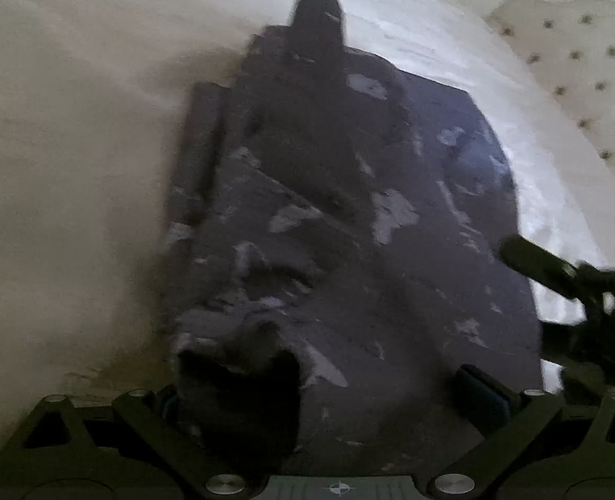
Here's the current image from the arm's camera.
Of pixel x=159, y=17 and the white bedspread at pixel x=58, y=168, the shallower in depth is the white bedspread at pixel x=58, y=168.
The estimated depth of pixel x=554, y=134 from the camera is 89.7 centimetres.
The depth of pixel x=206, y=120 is 18.4 centimetres.
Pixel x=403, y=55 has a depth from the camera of 47.5 centimetres.
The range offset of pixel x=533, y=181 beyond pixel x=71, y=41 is 43.3 centimetres.
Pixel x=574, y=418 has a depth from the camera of 7.0 centimetres.
